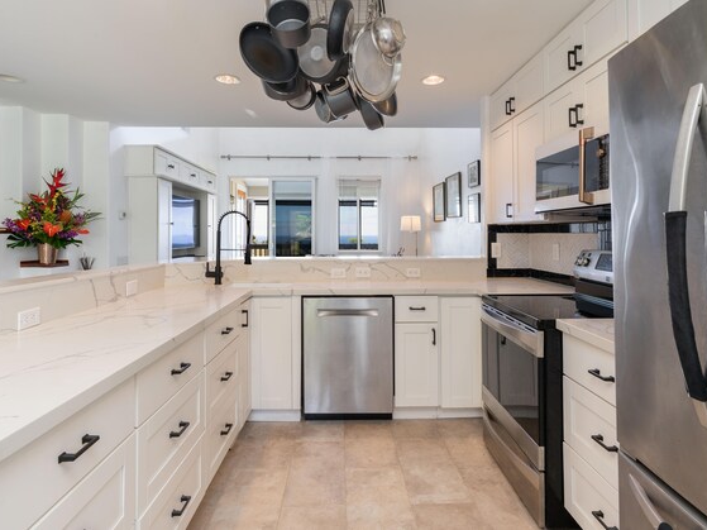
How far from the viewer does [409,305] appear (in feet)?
8.63

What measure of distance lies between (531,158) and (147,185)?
12.3ft

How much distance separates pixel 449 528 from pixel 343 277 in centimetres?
182

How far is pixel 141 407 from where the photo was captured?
1.09 m

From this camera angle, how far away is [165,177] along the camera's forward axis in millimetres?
4422

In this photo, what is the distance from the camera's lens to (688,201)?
80cm

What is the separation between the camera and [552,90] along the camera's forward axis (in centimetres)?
223

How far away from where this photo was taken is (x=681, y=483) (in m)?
0.87

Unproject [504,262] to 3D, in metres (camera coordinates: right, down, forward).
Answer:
(1.18, -0.02, 3.20)

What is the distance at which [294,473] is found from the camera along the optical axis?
2039mm

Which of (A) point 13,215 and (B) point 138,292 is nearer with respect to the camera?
(B) point 138,292

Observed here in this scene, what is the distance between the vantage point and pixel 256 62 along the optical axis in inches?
67.6

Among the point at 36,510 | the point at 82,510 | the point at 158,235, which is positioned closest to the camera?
the point at 36,510

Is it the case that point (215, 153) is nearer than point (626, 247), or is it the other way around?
point (626, 247)

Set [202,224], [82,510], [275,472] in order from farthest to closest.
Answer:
[202,224]
[275,472]
[82,510]

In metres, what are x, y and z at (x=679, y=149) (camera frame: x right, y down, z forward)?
(0.61, -0.21, 0.77)

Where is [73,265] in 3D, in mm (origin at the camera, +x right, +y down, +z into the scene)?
(-2755, 0, 3808)

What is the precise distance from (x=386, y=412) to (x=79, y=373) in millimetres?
2066

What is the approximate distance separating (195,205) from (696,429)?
6.01 metres

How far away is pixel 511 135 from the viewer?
273cm

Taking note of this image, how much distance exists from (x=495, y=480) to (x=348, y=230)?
5.37 m

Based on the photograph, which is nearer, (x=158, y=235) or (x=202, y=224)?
(x=158, y=235)

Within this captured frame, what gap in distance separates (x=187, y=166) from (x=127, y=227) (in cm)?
137
